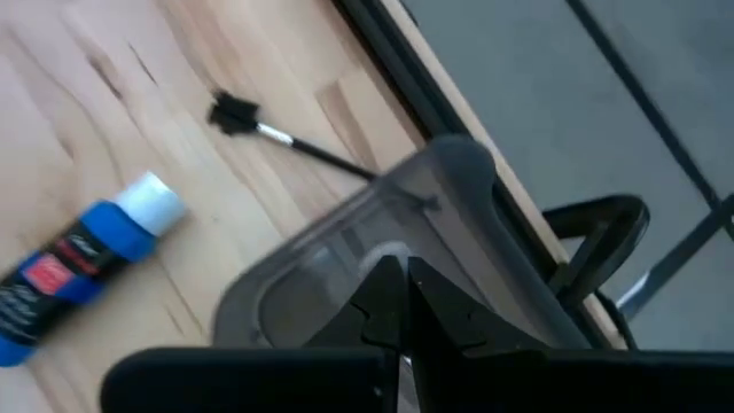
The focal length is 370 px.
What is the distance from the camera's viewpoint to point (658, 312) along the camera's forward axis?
4.480ft

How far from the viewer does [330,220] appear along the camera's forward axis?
8.75 inches

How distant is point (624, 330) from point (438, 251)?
149mm

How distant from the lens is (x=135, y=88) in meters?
0.21

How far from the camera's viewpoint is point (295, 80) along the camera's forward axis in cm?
23.7

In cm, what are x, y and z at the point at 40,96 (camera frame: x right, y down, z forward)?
(-17.6, -6.0, 19.9)

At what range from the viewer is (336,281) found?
0.22 metres

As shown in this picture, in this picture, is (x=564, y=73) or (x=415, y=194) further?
(x=564, y=73)

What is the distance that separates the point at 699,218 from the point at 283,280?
6.126 ft

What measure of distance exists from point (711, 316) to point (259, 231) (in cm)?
188.3

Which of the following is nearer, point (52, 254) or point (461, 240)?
point (52, 254)

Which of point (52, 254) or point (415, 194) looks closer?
point (52, 254)

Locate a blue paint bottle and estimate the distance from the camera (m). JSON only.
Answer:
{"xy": [80, 266], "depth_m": 0.163}

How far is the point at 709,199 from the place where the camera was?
1.51 m

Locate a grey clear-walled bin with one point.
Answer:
[345,258]

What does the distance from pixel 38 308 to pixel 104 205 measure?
49 mm

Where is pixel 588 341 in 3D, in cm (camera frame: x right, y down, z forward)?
(14.5, 8.7, 24.1)

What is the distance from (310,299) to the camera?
219 millimetres

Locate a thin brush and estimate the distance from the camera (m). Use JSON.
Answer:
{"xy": [288, 138], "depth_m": 0.226}

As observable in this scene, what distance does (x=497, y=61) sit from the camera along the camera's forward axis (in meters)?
1.37
